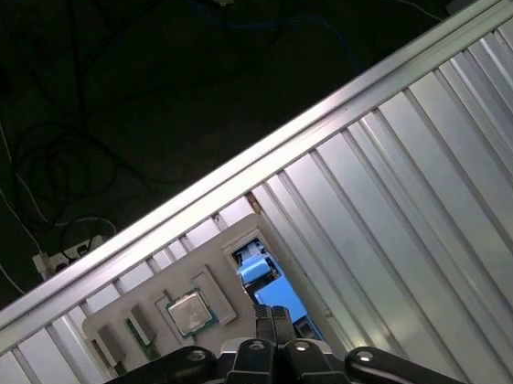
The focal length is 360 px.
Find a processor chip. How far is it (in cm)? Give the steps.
Pixel: (190, 313)
Endpoints: (181, 297), (199, 329)
Span in the image = √((199 − 181)² + (329 − 297)²) = 37 px
Physical span ≈ 3.5 cm
Distance from the camera = focal length × physical span / span in the image = 360 × 3.5 / 37 = 34.1 cm
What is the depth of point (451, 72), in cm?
38.2
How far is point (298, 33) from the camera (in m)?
1.237
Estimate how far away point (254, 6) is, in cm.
123.3
